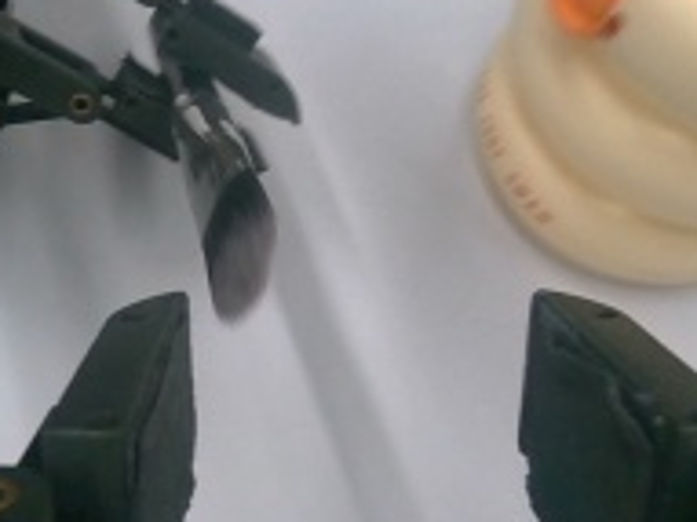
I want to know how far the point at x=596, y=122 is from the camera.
About 198 millimetres
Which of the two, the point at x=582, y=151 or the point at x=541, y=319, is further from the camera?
The point at x=582, y=151
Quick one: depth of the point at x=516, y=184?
About 232 millimetres
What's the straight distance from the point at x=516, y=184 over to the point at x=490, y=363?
About 52 millimetres
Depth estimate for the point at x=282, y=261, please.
About 233 millimetres
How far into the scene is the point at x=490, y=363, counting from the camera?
About 230 millimetres
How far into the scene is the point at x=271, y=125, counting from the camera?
About 254 millimetres
